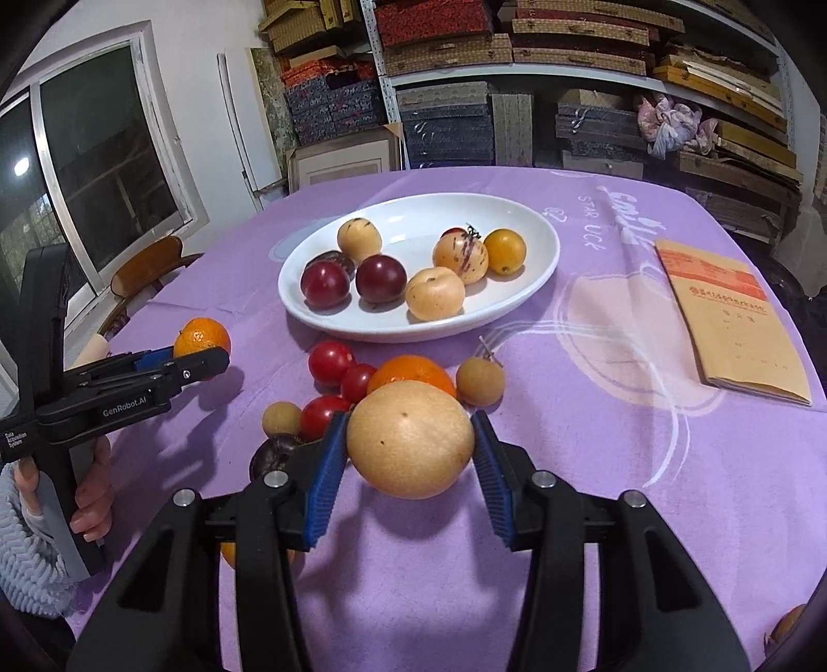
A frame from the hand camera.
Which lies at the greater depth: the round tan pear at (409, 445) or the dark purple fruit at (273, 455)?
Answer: Comparing how far the round tan pear at (409, 445) and the dark purple fruit at (273, 455) are from the camera, the farther is the dark purple fruit.
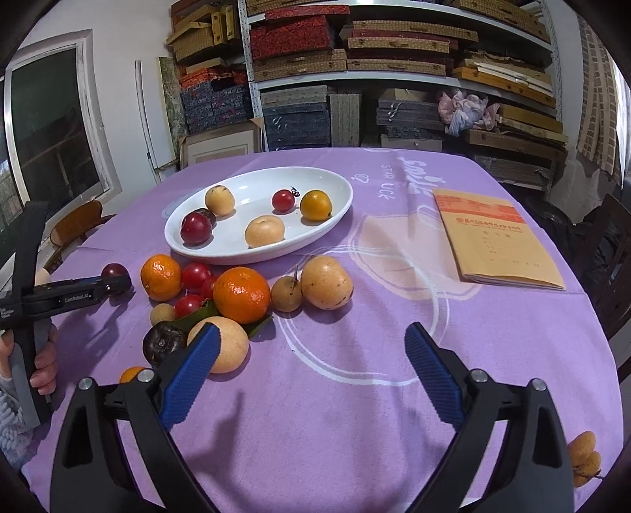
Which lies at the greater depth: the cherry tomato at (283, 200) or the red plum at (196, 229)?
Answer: Comparing how far the cherry tomato at (283, 200) and the red plum at (196, 229) are from the camera, the farther is the cherry tomato.
